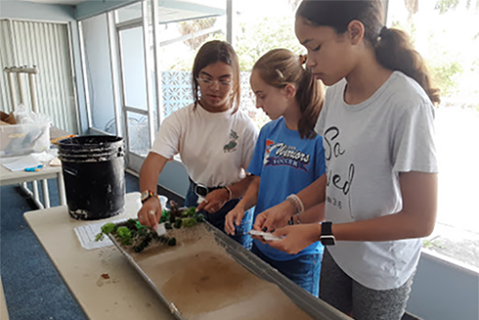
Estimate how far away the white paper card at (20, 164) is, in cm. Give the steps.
Edges: (2, 165), (39, 160)
Actual size ≈ 25.9 cm
Size in pixels = sqrt((39 - 2)^2 + (165 - 160)^2) = 37 px
Focal length ≈ 340 px
Depth = focal length * actual size / size in pixels = 340 * 25.9 / 37 = 238.0 cm
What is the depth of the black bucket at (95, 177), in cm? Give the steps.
Edges: (91, 134), (91, 220)
Actual size ≈ 36.4 cm
Size in pixels = 220 - 134 = 86 px
Depth = focal length * actual size / size in pixels = 340 * 36.4 / 86 = 143.9 cm
